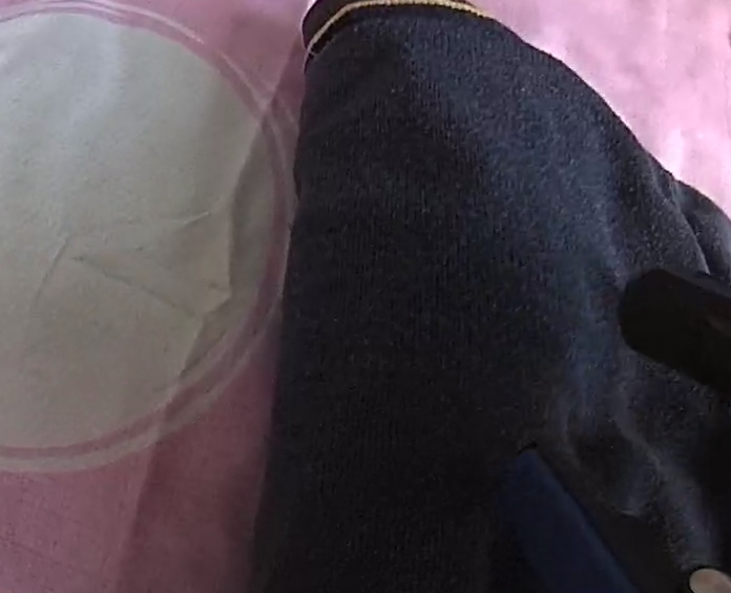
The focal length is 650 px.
Is the spot at pixel (x=6, y=67) nearer to the camera than the spot at pixel (x=558, y=552), or the other way round?
The spot at pixel (x=558, y=552), by the look of it.
Is the spot at pixel (x=299, y=65) nearer to the camera than the spot at pixel (x=384, y=30), or the other way round?
The spot at pixel (x=384, y=30), by the look of it.
Is the spot at pixel (x=390, y=449) nearer to the camera than the spot at pixel (x=110, y=106), or the other way round?
The spot at pixel (x=390, y=449), by the look of it.
depth from camera for the spot at pixel (x=231, y=377)
In mm, please. Roughly is fine.
166 mm or so.
